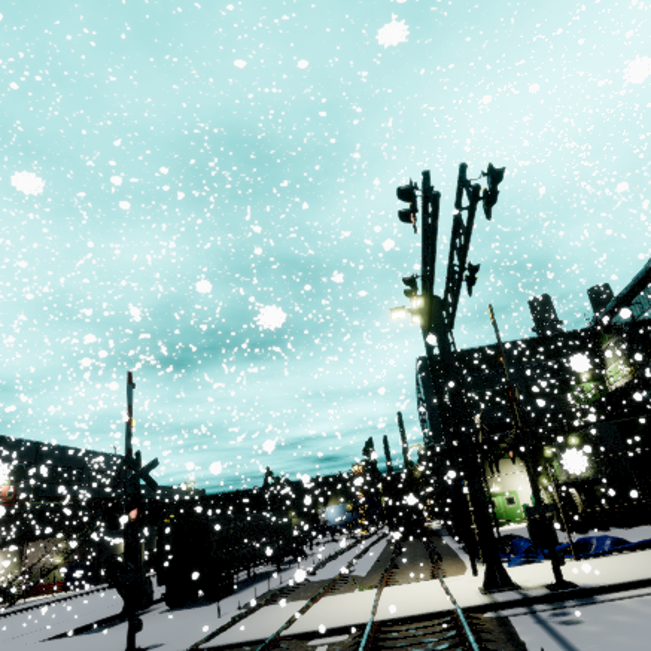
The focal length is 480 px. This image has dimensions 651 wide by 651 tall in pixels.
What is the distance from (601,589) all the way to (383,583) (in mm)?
8317

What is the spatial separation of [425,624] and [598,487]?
69.0ft

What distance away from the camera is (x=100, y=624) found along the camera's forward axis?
2214 cm

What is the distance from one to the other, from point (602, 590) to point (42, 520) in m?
58.9

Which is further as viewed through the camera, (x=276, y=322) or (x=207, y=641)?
(x=207, y=641)

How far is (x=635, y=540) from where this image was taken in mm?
18648

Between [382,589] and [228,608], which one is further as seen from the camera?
[228,608]

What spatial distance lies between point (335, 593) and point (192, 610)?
9497 millimetres

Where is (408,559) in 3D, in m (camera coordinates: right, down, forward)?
(4.39, 11.82, 24.49)

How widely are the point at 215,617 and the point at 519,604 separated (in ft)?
34.5

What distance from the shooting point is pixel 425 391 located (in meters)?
42.9

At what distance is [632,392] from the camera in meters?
34.5

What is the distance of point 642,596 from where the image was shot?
10.7 meters

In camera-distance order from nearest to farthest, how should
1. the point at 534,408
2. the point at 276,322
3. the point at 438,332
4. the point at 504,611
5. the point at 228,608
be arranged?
the point at 276,322, the point at 504,611, the point at 438,332, the point at 228,608, the point at 534,408

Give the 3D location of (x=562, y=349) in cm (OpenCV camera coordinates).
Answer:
(2188, 213, 4197)

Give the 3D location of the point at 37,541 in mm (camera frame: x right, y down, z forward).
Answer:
(-28759, 21764, 52417)

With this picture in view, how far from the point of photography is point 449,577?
655 inches

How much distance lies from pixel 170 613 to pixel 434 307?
19757 millimetres

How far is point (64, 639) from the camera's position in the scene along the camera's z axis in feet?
59.3

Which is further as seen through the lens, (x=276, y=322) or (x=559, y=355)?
(x=559, y=355)

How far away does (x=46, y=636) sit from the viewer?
19657 mm

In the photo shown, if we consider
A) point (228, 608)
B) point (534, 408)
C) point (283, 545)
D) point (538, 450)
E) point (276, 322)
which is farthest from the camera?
point (534, 408)

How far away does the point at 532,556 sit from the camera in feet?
58.8
